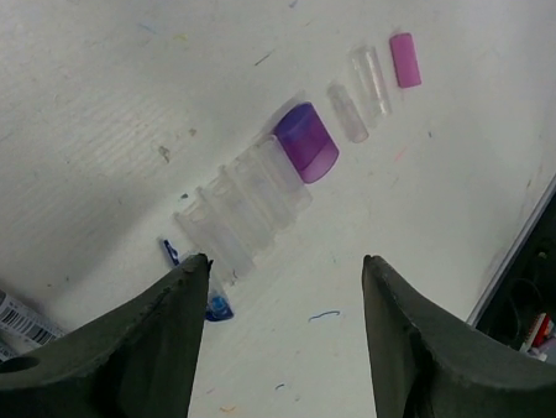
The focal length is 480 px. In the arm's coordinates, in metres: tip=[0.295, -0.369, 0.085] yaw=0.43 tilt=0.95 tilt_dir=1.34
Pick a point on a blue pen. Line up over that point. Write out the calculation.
Blue pen: pixel (219, 309)
Where the gripper would land: (182, 221)
Offset right in the image ~ 0.015 m
Offset up in the image ~ -0.043 m
Image right, in the arm's axes = (cos(yaw), sin(yaw)) = (cos(0.43), sin(0.43)) = (0.909, 0.417)
Image up, in the arm's axes = (-sin(yaw), cos(yaw)) = (-0.417, 0.909)
Move = offset right * image right + offset up * image up = 0.015 * (0.909, 0.417) + (-0.043) * (-0.417, 0.909) = (0.032, -0.033) m
Target = tip + move = (0.295, -0.369) + (0.032, -0.033) = (0.327, -0.402) m
Distance to move = sqrt(0.032**2 + (-0.033)**2) = 0.046 m
Lined up before the move (within 0.02 m)? 0.046 >= 0.02, so no
